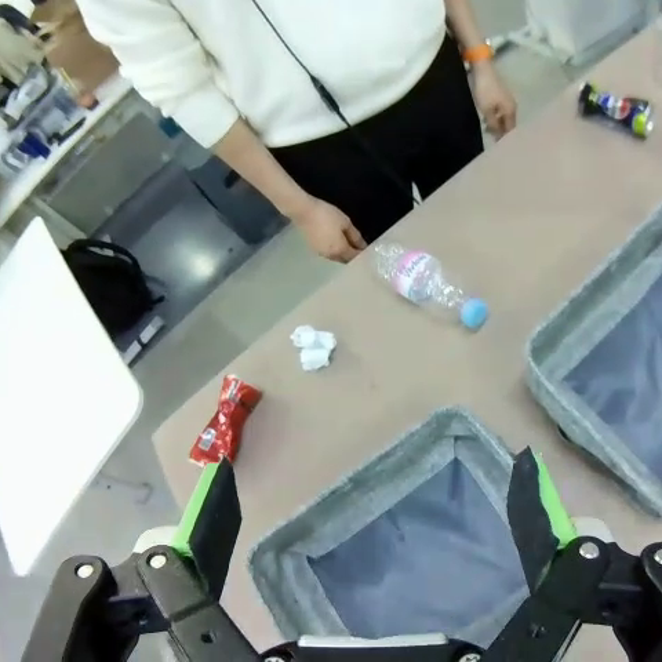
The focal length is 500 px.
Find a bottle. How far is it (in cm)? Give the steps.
Location: (414, 272)
Opposite edges: (414, 302), (442, 270)
Span in pixels = sqrt((442 - 414)**2 + (302 - 270)**2) = 43 px
Physical span ~ 5.1 cm
Distance from the camera = focal length * physical span / span in pixels = 500 * 5.1 / 43 = 59.3 cm
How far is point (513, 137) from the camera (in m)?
0.67
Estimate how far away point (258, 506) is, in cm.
59.8
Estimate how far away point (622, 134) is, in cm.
59.1
